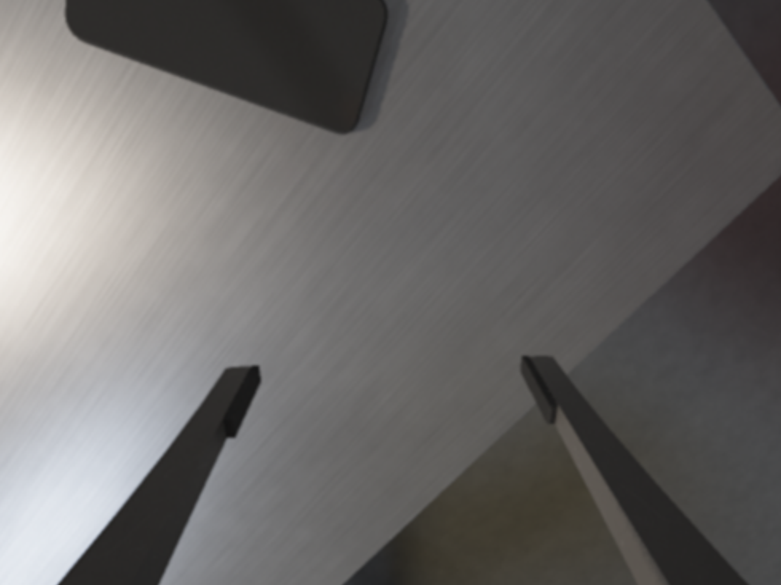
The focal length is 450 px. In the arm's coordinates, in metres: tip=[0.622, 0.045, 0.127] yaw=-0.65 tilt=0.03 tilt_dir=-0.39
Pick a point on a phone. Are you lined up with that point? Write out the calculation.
Phone: pixel (225, 13)
Spot straight below the gripper: (381, 234)
Gap right in the picture ≈ -0.071 m
Gap up in the picture ≈ 0.113 m
Picture right, in the arm's axes = (cos(yaw), sin(yaw)) = (cos(-0.65), sin(-0.65)) = (0.796, -0.605)
Picture up, in the arm's axes = (-sin(yaw), cos(yaw)) = (0.605, 0.796)
Move = gap right · picture right + gap up · picture up = -0.071 · (0.796, -0.605) + 0.113 · (0.605, 0.796) = (0.012, 0.133) m
Goal = tip + move = (0.622, 0.045) + (0.012, 0.133) = (0.634, 0.178) m
Length of the move = √(0.012² + 0.133²) = 0.134 m
Lined up (within 0.02 m)? 0.134 ≥ 0.02, so no
